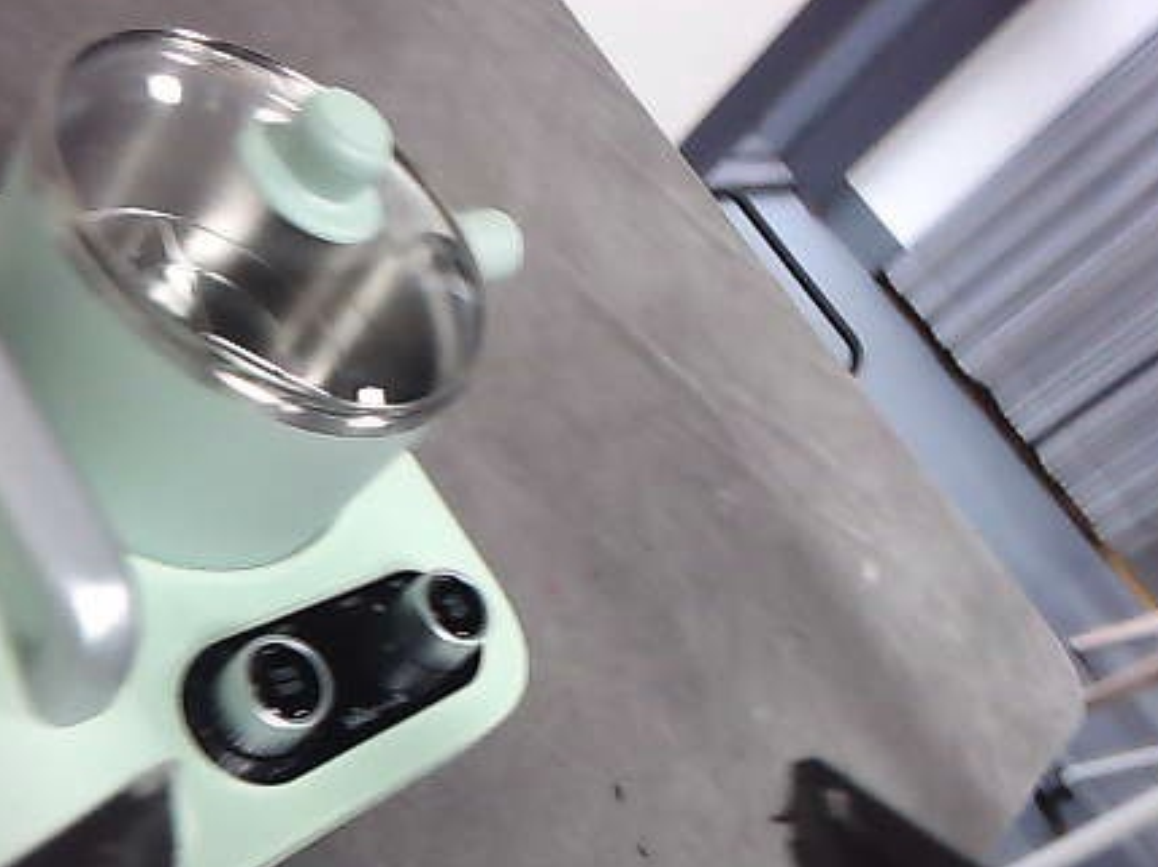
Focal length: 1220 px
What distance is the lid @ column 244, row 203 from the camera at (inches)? 14.5 inches.
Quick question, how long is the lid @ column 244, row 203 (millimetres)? 151 millimetres.
